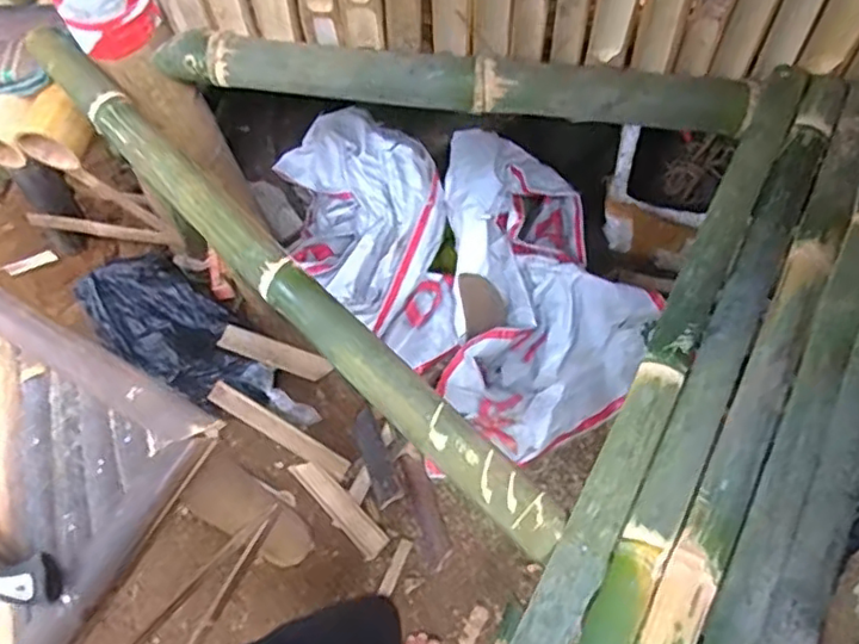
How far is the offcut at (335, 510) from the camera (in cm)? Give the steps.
Edge pixels: (303, 463), (381, 552)
Physical span ≈ 23.0 cm
Span in pixels = √((381 − 303)² + (552 − 463)²) = 118 px
Focal length ≈ 690 px
Distance = focal length × physical span ÷ span in pixels = 690 × 23.0 ÷ 118 = 134.5 cm
